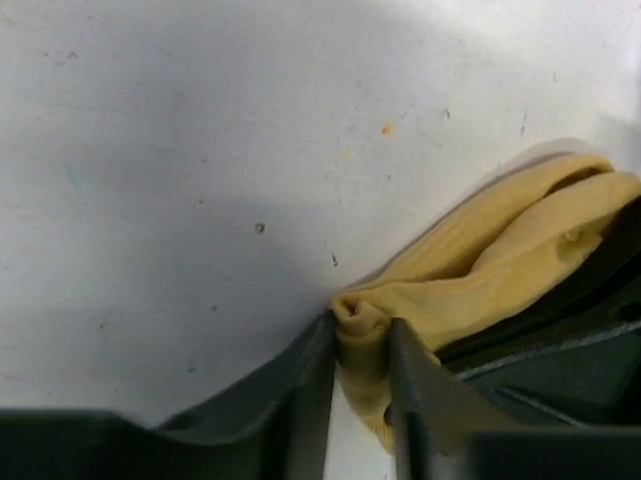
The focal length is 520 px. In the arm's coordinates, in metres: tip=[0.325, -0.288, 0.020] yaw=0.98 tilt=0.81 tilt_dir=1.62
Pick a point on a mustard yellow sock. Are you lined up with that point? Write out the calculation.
Mustard yellow sock: pixel (517, 239)
Going straight down, the gripper lands at: (361, 327)
Error right in the image ≈ 0.053 m
Error up in the image ≈ 0.018 m
Image right, in the arm's axes = (cos(yaw), sin(yaw)) = (cos(0.98), sin(0.98)) = (0.557, 0.830)
Image up, in the arm's axes = (-sin(yaw), cos(yaw)) = (-0.830, 0.557)
Move = error right × image right + error up × image up = 0.053 × (0.557, 0.830) + 0.018 × (-0.830, 0.557) = (0.015, 0.054) m
New position = tip + move = (0.325, -0.288) + (0.015, 0.054) = (0.340, -0.234) m
Length of the move = √(0.015² + 0.054²) = 0.056 m
Lined up (within 0.02 m)? 0.056 ≥ 0.02, so no
